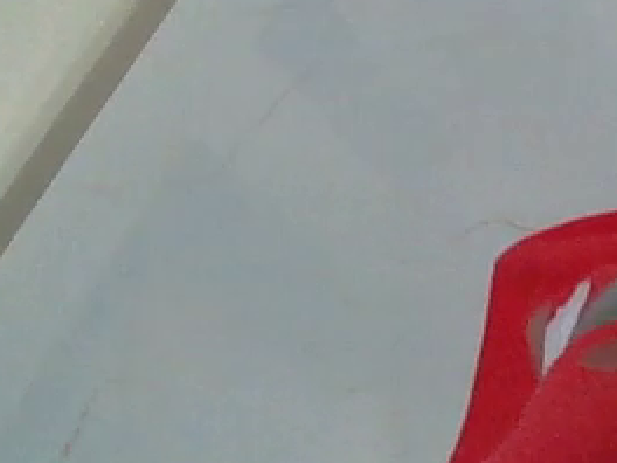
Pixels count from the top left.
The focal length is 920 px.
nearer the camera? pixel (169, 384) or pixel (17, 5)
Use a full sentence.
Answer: In this photo, of pixel (169, 384) and pixel (17, 5), the one closer to the camera is pixel (169, 384).
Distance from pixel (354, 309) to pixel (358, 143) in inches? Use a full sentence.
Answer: The Euclidean distance from pixel (358, 143) to pixel (354, 309) measures 4.6in.
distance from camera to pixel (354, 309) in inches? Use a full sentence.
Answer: From the lens, pixel (354, 309) is about 19.8in away.
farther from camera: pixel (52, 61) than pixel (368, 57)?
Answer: yep
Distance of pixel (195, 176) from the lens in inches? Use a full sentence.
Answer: The distance between the lens and pixel (195, 176) is 25.7in.
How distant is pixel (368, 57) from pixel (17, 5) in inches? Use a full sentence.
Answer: Pixel (368, 57) lies at a distance from pixel (17, 5) of about 12.7in.
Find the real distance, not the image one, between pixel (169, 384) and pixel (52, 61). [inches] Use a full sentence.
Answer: Measured point to point, pixel (169, 384) and pixel (52, 61) are 14.1in apart.
